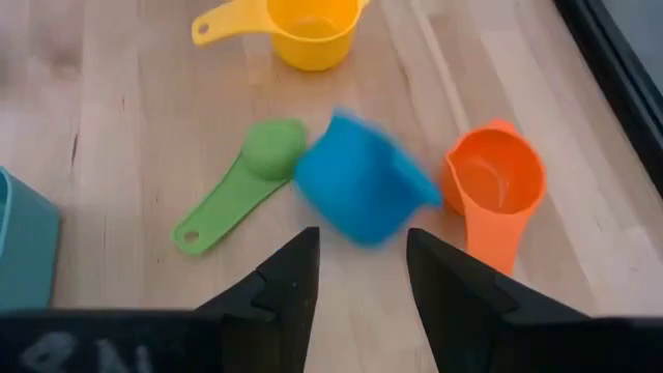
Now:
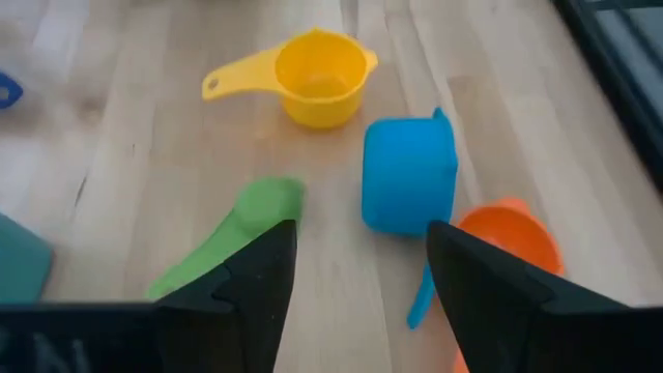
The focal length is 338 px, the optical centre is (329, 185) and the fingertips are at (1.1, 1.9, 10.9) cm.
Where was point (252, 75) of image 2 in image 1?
[244, 15]
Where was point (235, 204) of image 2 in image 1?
[242, 148]
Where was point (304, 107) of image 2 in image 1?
[298, 46]
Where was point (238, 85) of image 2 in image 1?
[231, 28]
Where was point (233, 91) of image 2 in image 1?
[226, 35]
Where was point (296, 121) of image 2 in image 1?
[290, 62]
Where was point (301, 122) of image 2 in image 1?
[295, 64]
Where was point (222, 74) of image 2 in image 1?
[211, 16]
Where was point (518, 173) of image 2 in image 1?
[497, 102]
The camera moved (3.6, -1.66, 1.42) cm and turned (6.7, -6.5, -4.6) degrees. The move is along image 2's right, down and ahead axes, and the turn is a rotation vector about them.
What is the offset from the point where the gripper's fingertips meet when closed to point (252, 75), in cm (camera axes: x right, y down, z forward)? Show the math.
Match in image 1: (244, 15)
Lens distortion: small
Without the rotation = (244, 15) rotated by (-6.7, 6.5, 4.6) degrees = (298, 60)
Parallax in x = 298 - 252 = 46 px
Pixels from centre = 298 - 329 = -31 px
Depth = (focal length × move right - pixels from centre × move ahead) / parallax = (338 × 3.6 - (-31) × 1.42) / 46 = (1216.8 - (-44.02)) / 46 = 1260.82 / 46 = 27.4 cm
Right of the camera = (x - centre x) × depth / focal length = (252 - 329) × 27.4 / 338 = -6.2 cm
Down from the camera = (y - centre y) × depth / focal length = (75 - 185) × 27.4 / 338 = -8.9 cm
From the fingertips = (right, down, depth) - fingertips = (-6.2, -8.9, 27.4) - (1.1, 1.9, 10.9) = (-7.3, -10.8, 16.5) cm
Would the fingertips close on that exact spot? no
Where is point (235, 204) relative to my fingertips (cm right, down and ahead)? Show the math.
Match in image 1: (242, 148)
Lens distortion: small
Without the rotation = (242, 148) rotated by (-6.7, 6.5, 4.6) degrees = (284, 183)
Parallax in x = 284 - 235 = 49 px
Pixels from centre = 284 - 329 = -45 px
Depth = (focal length × move right - pixels from centre × move ahead) / parallax = (338 × 3.6 - (-45) × 1.42) / 49 = (1216.8 - (-63.9)) / 49 = 1280.7 / 49 = 26.1 cm
Right of the camera = (x - centre x) × depth / focal length = (235 - 329) × 26.1 / 338 = -7.3 cm
Down from the camera = (y - centre y) × depth / focal length = (204 - 185) × 26.1 / 338 = 1.5 cm
From the fingertips = (right, down, depth) - fingertips = (-7.3, 1.5, 26.1) - (1.1, 1.9, 10.9) = (-8.4, -0.4, 15.2) cm
Would the fingertips close on that exact spot? no
